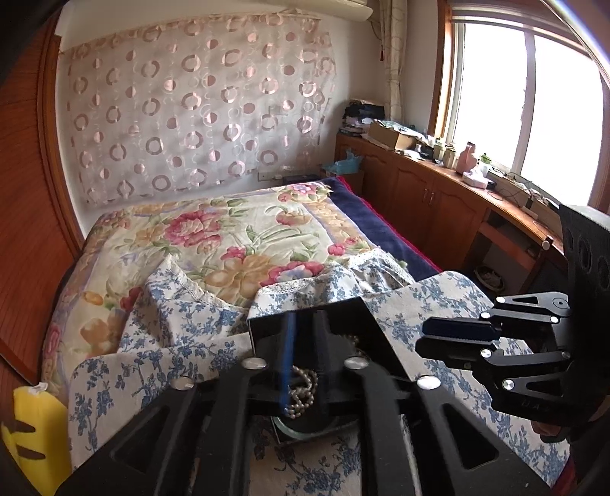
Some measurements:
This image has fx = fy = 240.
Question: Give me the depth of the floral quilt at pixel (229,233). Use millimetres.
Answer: Roughly 947 mm.

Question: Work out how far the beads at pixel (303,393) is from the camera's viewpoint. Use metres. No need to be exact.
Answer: The depth is 0.20 m.

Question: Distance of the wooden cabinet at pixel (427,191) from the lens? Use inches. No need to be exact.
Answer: The wooden cabinet at pixel (427,191) sits about 52 in away.

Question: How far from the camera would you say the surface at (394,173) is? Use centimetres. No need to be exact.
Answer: Estimated at 152 cm.

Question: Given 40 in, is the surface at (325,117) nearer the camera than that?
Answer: no

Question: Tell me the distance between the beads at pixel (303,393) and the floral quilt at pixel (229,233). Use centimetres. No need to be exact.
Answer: Just about 84 cm.

